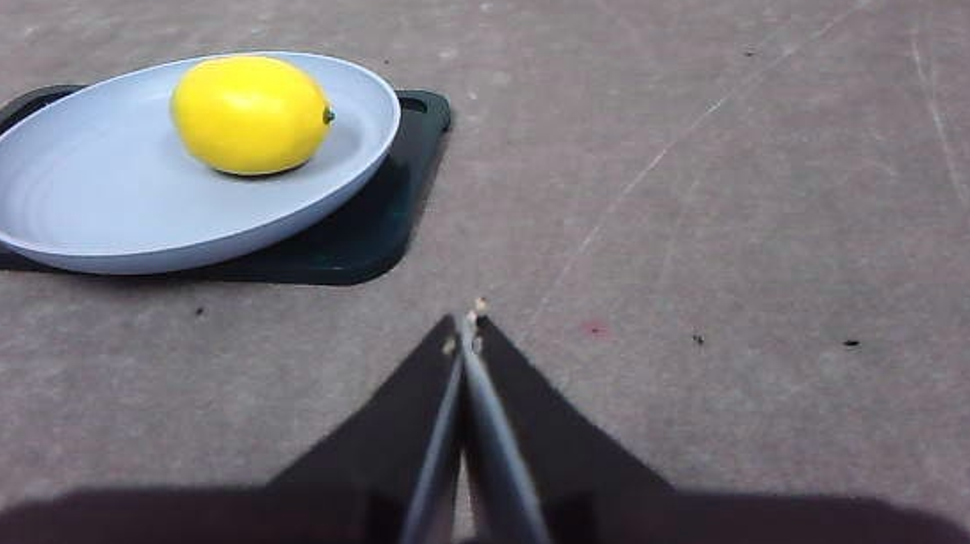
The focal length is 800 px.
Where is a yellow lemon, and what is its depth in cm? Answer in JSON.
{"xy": [250, 114], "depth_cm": 36.0}
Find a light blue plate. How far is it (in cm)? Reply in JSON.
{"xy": [78, 202], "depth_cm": 38.3}
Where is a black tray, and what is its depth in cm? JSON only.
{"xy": [380, 224], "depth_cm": 36.1}
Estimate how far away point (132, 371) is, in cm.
30.5
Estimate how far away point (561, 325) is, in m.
0.308
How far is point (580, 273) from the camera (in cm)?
33.3
